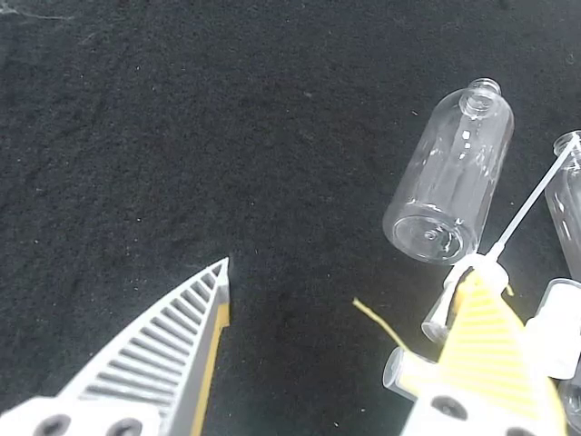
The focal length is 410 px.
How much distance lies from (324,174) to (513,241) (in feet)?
0.343

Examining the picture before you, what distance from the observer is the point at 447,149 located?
7.73 inches

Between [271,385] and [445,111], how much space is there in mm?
162

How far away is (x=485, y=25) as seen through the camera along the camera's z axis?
311 mm

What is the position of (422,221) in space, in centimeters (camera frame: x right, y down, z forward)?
(6.0, 0.3, 17.3)

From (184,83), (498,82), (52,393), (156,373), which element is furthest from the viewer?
(498,82)

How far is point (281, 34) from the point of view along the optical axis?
10.40 inches

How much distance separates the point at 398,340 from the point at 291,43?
0.613ft

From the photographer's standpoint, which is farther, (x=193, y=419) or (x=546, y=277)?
(x=546, y=277)

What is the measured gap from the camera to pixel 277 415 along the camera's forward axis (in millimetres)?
157

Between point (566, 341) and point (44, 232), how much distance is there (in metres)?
0.223

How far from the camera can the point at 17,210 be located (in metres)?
0.179

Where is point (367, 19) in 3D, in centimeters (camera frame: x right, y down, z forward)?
(6.1, -13.5, 28.8)

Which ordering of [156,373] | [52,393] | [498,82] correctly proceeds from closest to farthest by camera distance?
1. [156,373]
2. [52,393]
3. [498,82]

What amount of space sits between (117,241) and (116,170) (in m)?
0.037

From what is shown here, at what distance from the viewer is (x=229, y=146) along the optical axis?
21.4 cm

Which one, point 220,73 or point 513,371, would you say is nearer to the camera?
point 513,371

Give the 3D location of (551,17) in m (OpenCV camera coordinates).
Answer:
(0.224, -0.161, 0.338)

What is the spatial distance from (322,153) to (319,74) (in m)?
0.060

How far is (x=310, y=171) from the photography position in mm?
215

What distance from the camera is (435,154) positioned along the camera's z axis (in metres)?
0.197

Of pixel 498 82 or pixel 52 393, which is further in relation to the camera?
pixel 498 82

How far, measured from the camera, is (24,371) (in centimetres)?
15.1
